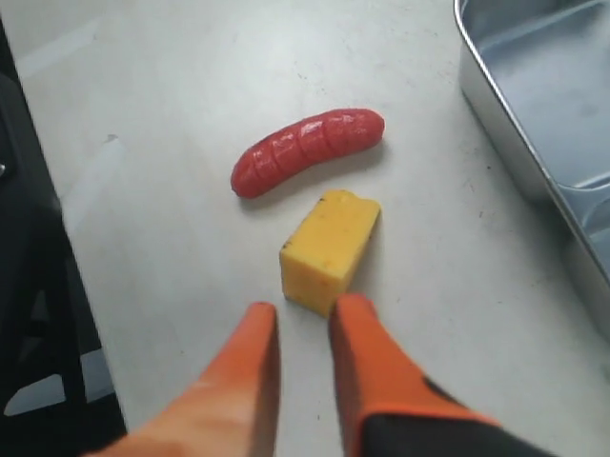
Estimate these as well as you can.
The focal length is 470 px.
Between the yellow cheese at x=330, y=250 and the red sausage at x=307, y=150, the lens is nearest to the yellow cheese.
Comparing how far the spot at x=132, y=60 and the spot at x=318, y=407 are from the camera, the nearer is the spot at x=318, y=407.
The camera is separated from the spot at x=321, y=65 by 315 mm.
